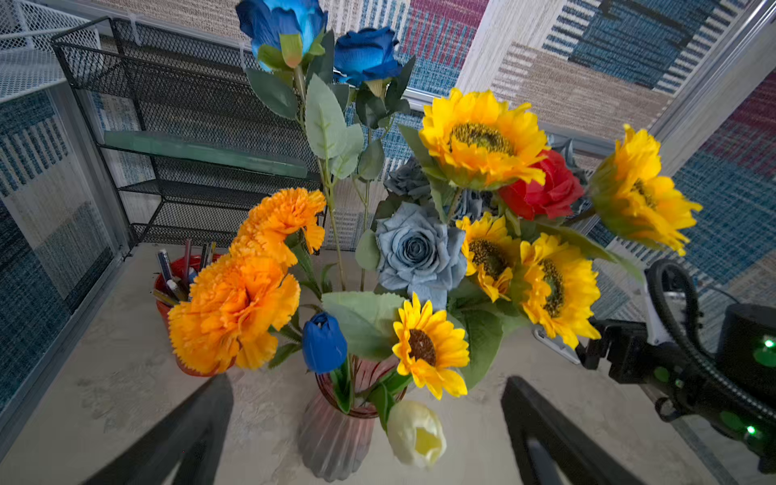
**Question:** Suppose someone at the camera is told the grey-blue rose near x=421, y=265 is rightward of the gripped sunflower near x=548, y=300. Were they told the truth?
**Answer:** no

**Question:** With a barrier placed midway between the grey-blue rose near x=421, y=265 and the gripped sunflower near x=548, y=300, which side of it in the image, right or left, would the arm reach to grab the grey-blue rose near x=421, y=265?
**Answer:** left

